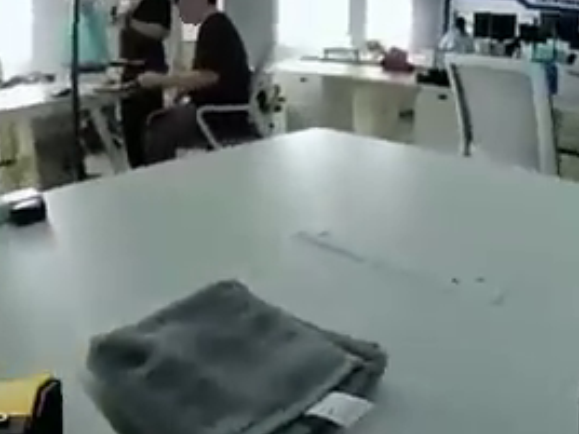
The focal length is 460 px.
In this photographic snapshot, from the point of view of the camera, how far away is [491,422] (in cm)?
30.7

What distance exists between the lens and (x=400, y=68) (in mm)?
3822

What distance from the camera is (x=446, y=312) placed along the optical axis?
455 millimetres

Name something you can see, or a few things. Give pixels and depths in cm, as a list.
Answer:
- towel (230,381): 32.3 cm

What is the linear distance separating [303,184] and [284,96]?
2.868 metres

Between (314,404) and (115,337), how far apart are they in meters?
0.172

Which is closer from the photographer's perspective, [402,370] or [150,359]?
[150,359]

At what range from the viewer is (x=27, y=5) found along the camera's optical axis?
366.0 centimetres

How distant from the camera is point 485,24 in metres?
5.182

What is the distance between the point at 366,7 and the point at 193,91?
164.51 inches

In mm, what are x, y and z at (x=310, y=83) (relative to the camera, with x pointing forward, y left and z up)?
(3368, -153, 1015)

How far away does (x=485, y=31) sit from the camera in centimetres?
520.8

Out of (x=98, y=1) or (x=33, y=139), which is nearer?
(x=98, y=1)

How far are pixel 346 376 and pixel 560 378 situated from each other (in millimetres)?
202

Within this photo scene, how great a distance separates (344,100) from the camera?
3459 millimetres

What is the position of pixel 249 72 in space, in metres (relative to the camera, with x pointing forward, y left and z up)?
(2.325, 0.214, 0.760)

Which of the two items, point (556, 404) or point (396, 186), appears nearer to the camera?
point (556, 404)

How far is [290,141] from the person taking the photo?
116.2 cm
